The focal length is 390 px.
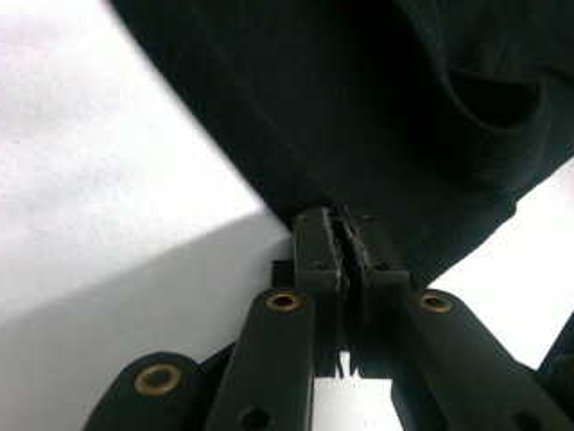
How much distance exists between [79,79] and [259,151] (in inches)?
1.83

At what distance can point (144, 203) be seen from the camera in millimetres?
93

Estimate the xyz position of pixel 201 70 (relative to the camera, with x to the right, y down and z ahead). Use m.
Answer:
(-0.023, -0.039, 0.105)

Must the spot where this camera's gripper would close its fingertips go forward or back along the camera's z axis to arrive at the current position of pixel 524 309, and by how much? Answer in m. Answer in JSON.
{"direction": "forward", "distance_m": 0.047}

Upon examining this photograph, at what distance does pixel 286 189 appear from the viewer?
9.7cm

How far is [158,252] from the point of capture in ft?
0.304

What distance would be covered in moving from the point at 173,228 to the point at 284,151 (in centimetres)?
3.9

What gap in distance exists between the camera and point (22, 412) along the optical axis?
7.5 cm

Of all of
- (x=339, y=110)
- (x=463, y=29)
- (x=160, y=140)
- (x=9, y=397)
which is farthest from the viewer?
(x=463, y=29)

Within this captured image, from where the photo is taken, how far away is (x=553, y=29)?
0.700 ft

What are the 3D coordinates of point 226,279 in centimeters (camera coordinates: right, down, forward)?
(-1.5, 1.6, 9.9)

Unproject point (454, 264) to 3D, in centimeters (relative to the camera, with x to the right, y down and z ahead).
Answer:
(6.2, 1.8, 14.2)

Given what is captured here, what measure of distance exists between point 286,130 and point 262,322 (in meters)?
0.069

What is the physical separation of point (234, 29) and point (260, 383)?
0.324ft

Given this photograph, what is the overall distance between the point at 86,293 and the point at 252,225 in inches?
1.59

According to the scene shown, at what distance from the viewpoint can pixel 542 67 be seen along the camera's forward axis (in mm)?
200

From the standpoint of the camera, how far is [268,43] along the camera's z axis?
11.8 centimetres

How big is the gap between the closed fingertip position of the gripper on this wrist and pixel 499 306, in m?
0.086

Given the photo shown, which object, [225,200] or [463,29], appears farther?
[463,29]

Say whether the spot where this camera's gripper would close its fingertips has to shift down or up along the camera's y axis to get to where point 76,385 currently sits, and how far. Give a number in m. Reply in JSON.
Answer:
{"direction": "down", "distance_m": 0.027}

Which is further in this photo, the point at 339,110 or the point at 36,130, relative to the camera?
the point at 339,110

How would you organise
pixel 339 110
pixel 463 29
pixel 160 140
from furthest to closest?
pixel 463 29 → pixel 339 110 → pixel 160 140

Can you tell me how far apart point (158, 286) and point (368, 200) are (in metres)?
0.061

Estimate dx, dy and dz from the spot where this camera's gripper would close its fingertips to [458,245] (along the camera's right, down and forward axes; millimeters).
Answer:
(50, 3, 28)

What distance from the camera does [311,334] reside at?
6.2 centimetres

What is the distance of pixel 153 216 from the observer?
3.68 inches

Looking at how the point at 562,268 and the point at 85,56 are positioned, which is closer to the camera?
the point at 85,56
